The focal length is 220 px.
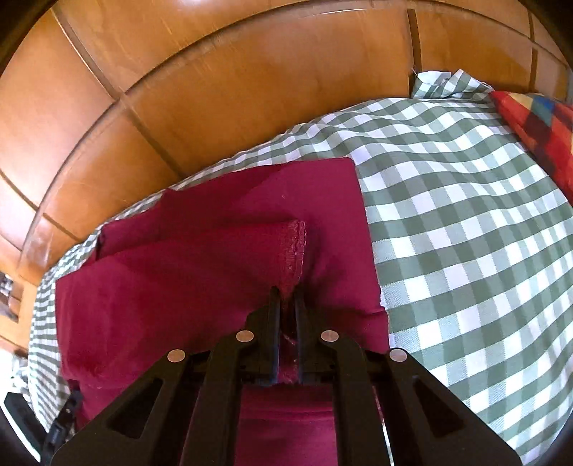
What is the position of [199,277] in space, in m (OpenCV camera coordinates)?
(-0.056, 0.023, 0.136)

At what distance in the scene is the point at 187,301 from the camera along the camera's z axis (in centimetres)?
13.2

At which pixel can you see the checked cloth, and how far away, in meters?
(465, 222), 0.115 meters

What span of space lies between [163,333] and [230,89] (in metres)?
0.269

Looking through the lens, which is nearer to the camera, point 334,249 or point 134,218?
point 334,249

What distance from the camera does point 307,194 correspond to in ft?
0.451

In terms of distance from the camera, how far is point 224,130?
264 mm

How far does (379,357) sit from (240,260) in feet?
0.306

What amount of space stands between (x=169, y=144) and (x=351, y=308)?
1.010ft

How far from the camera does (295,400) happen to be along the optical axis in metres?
0.093

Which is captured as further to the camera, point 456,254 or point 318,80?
point 318,80

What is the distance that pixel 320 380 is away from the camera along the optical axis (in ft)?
0.209

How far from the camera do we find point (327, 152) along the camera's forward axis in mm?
183

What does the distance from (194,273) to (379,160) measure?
16.5cm

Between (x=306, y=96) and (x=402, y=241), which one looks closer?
(x=402, y=241)

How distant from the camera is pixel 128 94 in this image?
7.09 inches

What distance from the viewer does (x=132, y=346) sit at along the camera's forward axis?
12.8 cm

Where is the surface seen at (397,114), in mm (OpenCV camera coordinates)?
(121, -137, 184)
